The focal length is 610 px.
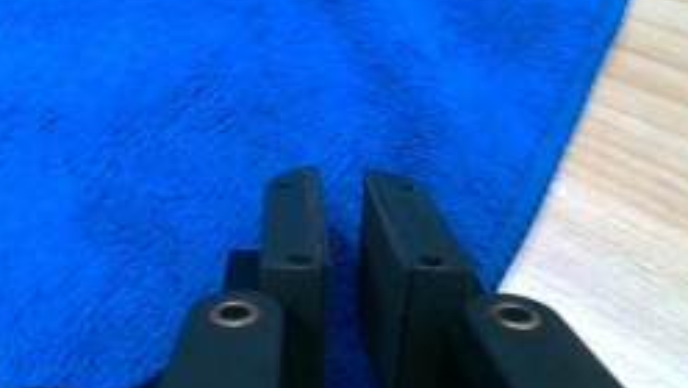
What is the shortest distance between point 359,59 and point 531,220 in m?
0.058

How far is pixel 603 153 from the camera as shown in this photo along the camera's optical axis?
138 mm

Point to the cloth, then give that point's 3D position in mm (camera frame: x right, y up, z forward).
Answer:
(51, 76), at (-76, 31, 149)

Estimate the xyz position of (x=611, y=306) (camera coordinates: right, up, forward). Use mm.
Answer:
(51, -22, 120)

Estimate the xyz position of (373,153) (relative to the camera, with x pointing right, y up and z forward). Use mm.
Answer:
(6, 9, 132)

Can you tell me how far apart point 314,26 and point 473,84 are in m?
0.043

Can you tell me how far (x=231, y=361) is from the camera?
0.061 metres

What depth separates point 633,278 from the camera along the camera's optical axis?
4.86 inches

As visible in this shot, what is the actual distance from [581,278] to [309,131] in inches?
2.53

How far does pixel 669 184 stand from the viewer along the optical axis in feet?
0.441

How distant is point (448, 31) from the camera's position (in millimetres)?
158

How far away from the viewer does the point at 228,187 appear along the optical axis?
0.131 metres

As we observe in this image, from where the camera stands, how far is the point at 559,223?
0.128 m

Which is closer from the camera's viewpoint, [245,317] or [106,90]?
[245,317]

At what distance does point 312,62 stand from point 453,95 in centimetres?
3.5

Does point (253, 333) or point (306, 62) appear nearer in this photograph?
point (253, 333)

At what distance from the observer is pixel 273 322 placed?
0.219 feet
